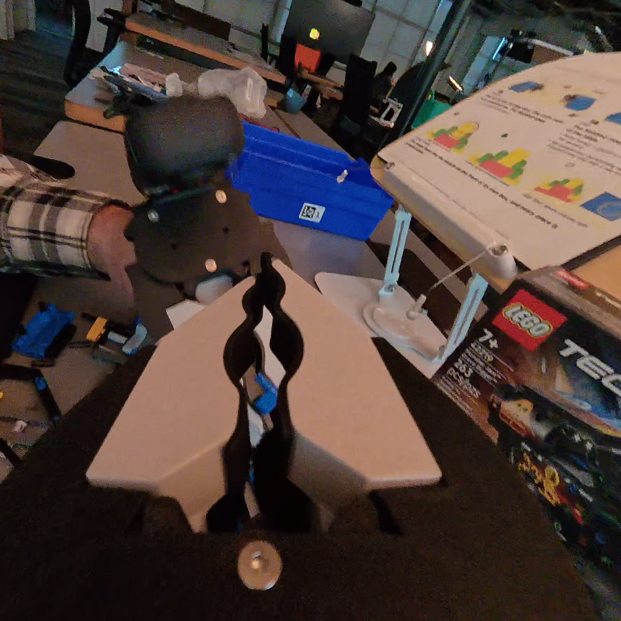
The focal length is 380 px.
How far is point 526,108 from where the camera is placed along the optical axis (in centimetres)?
45.7

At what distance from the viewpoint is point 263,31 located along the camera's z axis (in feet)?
15.819

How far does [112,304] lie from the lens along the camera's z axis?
1.167 feet

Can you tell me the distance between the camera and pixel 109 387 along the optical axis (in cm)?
7.6

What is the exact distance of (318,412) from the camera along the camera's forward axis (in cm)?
7.7

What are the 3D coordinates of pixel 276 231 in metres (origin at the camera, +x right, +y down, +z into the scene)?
(-0.065, -0.137, 0.635)

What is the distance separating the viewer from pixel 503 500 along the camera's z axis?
0.066m

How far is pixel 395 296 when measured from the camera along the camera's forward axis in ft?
1.938

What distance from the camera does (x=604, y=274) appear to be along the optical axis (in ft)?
1.038

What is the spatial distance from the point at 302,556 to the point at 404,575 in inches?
0.52

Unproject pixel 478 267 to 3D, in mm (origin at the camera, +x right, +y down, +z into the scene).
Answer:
(146, -41, 362)

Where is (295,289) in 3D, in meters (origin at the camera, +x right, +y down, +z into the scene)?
(-0.006, -0.007, 0.115)

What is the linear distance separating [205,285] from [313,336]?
136mm

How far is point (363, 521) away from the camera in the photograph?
5.9 cm

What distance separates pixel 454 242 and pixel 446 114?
22.8cm

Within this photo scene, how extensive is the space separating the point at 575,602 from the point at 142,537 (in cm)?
5.9
